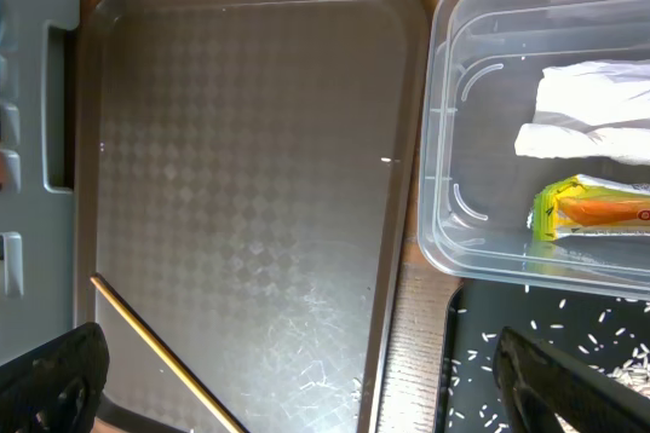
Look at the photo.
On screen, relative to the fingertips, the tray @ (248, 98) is higher.
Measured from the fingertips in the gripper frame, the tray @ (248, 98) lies 3.9 cm to the left, 2.7 cm up and 25.2 cm forward.
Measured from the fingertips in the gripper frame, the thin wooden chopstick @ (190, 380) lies 9.8 cm to the left, 21.6 cm down and 19.2 cm forward.
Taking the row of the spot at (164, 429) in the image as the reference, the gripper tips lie above it.
